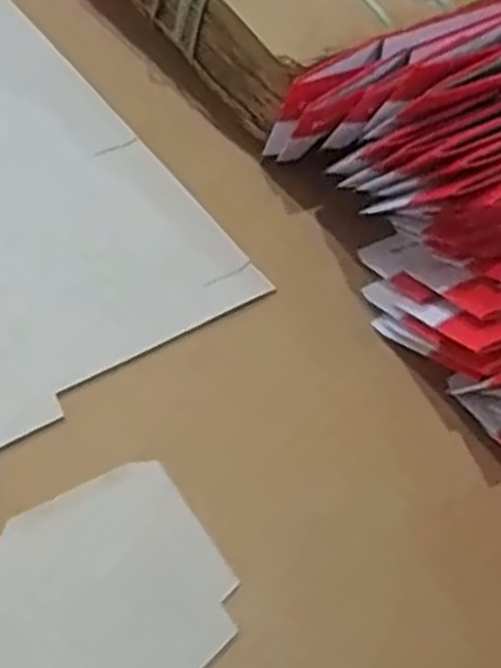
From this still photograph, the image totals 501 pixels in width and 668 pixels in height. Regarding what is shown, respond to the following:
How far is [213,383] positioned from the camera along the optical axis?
688 mm

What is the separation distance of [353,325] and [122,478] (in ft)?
0.807

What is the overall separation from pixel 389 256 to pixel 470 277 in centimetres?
9.4

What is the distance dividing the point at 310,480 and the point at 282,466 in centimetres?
2.5

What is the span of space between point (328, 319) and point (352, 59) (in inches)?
8.91

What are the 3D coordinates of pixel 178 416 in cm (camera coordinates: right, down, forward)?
(-6.2, 7.1, 68.5)

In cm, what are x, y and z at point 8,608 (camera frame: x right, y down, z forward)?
(-14.7, 16.7, 48.1)

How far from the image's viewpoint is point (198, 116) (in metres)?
0.823

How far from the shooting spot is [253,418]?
685 millimetres

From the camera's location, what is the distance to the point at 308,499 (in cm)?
66.9

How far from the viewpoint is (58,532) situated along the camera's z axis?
1.678 feet

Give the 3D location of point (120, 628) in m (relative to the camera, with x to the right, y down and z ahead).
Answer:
(-0.081, 0.184, 0.497)

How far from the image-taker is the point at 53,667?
0.476m

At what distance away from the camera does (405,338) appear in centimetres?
63.9

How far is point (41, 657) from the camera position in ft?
1.562

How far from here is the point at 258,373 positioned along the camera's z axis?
688 millimetres

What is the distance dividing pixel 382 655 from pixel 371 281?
0.298 metres
